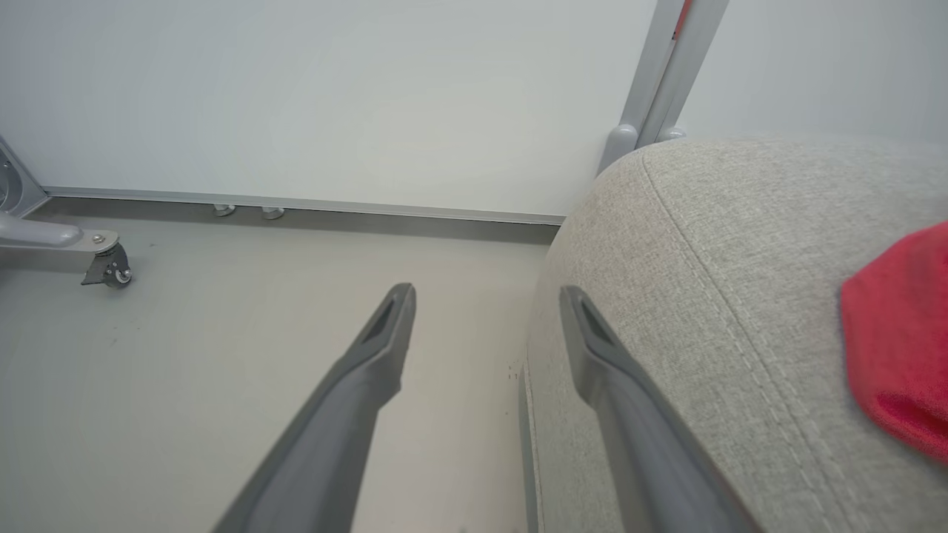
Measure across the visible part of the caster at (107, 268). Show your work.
Real span: about 5.4 cm
Endpoints: (106, 284), (110, 247)
Apparent span = sqrt((110 - 106)^2 + (284 - 247)^2) = 37 px
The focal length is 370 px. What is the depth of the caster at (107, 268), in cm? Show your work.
Distance from the camera = focal length * real span / apparent span = 370 * 5.4 / 37 = 54.0 cm
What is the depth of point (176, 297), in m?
0.54
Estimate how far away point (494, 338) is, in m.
0.52
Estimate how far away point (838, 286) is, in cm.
13.3
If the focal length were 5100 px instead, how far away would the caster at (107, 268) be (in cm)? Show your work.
Distance from the camera = focal length * real span / apparent span = 5100 * 5.4 / 37 = 744.3 cm
